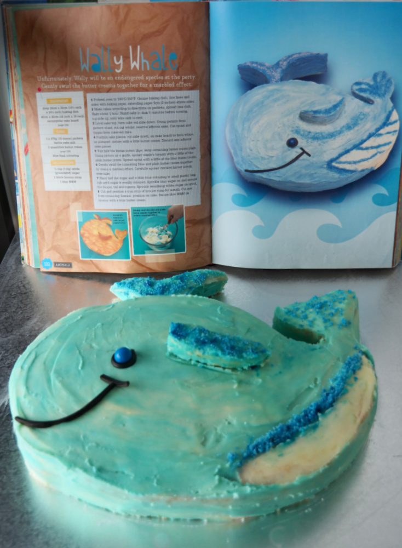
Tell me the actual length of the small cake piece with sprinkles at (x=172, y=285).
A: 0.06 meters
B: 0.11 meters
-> B
